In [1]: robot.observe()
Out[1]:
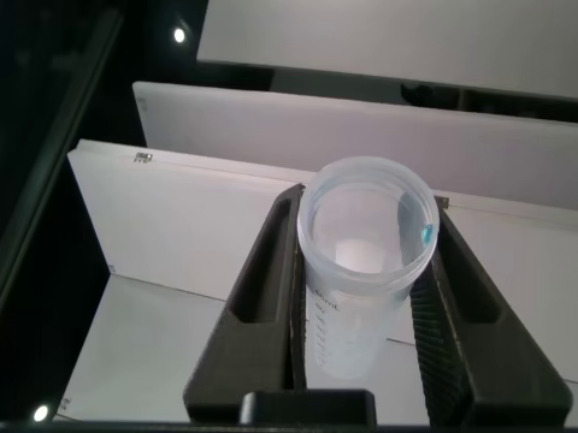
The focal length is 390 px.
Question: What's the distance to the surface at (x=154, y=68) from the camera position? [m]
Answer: 2.05 m

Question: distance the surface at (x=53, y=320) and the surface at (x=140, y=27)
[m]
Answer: 1.50 m

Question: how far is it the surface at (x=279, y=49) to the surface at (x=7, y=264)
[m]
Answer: 1.24 m

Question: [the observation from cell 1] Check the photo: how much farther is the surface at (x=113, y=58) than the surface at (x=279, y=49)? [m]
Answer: 0.61 m

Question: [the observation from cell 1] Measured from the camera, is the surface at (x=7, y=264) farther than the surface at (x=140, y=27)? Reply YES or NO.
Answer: NO

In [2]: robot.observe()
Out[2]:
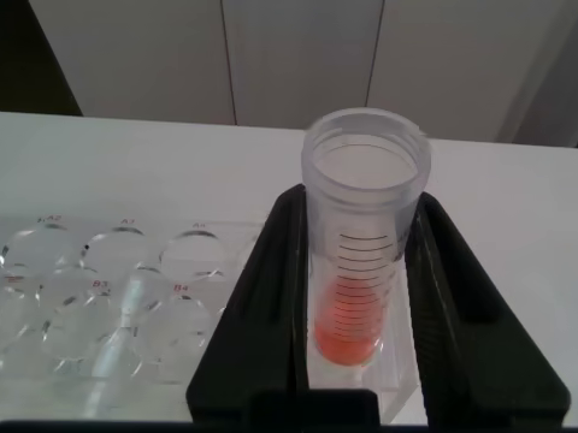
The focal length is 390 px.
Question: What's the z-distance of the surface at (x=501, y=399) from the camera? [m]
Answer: 0.06 m

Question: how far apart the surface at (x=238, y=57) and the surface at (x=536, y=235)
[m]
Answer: 0.98 m

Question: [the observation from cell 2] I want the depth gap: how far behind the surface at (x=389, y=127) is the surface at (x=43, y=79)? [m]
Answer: 1.71 m

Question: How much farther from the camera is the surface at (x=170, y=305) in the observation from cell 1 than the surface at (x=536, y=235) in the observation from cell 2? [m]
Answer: 1.04 m

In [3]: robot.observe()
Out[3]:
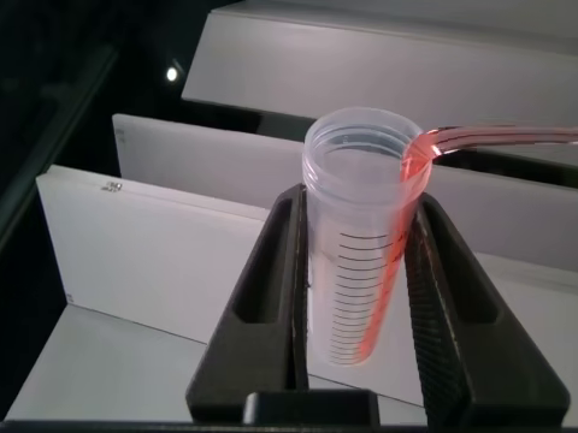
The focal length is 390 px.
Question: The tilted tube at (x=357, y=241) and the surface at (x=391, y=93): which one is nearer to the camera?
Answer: The tilted tube at (x=357, y=241)

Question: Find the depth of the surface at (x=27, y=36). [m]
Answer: 2.21 m

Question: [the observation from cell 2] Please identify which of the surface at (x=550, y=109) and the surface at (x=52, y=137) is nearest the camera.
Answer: The surface at (x=52, y=137)

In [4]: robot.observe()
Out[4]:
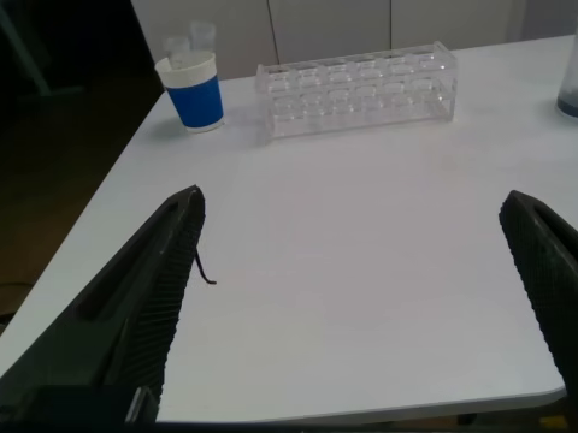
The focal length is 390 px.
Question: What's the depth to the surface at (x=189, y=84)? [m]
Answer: 0.50 m

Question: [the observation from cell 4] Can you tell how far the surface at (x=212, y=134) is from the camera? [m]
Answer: 0.54 m

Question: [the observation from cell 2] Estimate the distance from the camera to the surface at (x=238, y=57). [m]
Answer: 1.08 m

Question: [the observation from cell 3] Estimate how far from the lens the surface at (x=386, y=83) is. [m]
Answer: 1.45 m

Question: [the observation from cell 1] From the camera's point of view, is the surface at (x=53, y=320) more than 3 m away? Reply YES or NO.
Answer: NO

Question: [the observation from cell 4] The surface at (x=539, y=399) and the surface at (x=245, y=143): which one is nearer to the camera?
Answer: The surface at (x=539, y=399)

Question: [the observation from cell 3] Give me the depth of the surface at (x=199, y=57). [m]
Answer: 1.65 m

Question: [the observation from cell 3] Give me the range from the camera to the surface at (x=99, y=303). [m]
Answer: 1.31 m

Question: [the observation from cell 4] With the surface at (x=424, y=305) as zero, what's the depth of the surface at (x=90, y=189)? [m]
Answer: 1.70 m

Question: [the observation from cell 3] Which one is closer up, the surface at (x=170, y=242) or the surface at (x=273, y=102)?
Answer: The surface at (x=170, y=242)

